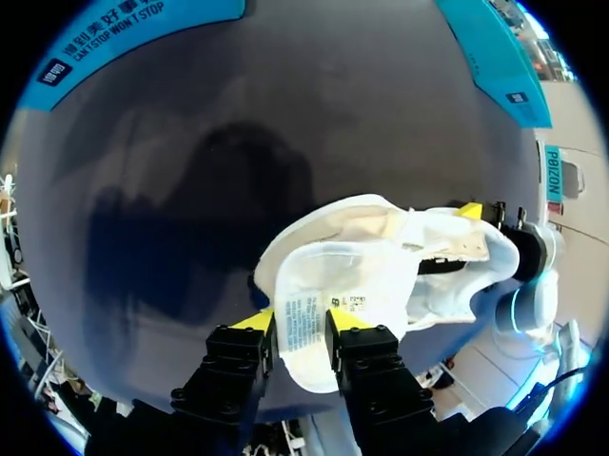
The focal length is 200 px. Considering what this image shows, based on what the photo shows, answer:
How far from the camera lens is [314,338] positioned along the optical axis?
113 millimetres

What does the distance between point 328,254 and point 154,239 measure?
0.167m

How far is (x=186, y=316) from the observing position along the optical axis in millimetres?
184

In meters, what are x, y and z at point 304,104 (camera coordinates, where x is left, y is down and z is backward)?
(-0.002, -0.120, -0.160)

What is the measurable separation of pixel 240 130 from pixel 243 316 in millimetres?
186

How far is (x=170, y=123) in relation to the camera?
0.138 metres

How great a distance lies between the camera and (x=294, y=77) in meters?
0.151

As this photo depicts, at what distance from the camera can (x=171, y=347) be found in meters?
0.188

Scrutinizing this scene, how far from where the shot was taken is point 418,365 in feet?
1.017

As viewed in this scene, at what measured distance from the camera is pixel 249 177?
167 millimetres

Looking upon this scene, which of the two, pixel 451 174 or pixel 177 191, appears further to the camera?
pixel 451 174

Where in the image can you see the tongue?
[335,274]

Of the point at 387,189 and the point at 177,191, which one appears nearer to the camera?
the point at 177,191

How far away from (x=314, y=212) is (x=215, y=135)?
0.113 m

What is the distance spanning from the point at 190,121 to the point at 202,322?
208 mm

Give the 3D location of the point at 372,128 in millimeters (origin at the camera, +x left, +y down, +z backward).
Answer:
(-72, -107, -179)

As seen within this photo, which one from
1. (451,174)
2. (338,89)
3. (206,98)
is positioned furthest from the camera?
(451,174)

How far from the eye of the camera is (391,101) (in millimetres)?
175
